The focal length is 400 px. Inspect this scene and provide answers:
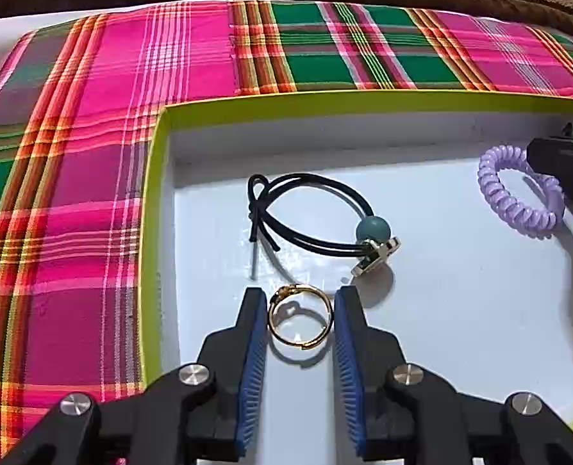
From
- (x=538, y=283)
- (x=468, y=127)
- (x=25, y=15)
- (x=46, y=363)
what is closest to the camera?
(x=46, y=363)

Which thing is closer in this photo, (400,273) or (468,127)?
(400,273)

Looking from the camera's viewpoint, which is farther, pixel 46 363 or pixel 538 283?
pixel 538 283

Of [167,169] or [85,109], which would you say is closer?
[167,169]

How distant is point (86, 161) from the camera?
17.1 centimetres

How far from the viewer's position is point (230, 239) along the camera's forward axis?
0.152 m

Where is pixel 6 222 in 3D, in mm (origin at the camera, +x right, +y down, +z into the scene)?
(-128, -1, 147)

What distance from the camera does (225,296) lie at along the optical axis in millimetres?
139

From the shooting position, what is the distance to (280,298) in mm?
137

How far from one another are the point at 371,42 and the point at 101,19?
0.204 m

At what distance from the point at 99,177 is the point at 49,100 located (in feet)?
0.263

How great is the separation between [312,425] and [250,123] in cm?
12.0

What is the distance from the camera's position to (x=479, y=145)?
7.49 inches

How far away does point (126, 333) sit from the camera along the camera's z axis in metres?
0.129

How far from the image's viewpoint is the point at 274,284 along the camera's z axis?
143 mm

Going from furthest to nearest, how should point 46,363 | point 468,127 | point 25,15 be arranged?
point 25,15 → point 468,127 → point 46,363

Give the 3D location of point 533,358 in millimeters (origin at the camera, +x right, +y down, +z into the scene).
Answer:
(97, 53, 129)

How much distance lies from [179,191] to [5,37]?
0.350 m

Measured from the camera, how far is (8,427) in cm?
10.1

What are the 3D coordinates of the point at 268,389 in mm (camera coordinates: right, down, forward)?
(-6, 51, 121)

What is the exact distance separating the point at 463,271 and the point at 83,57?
25.6cm

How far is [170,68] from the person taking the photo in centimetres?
21.5

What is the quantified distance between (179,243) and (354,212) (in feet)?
0.236
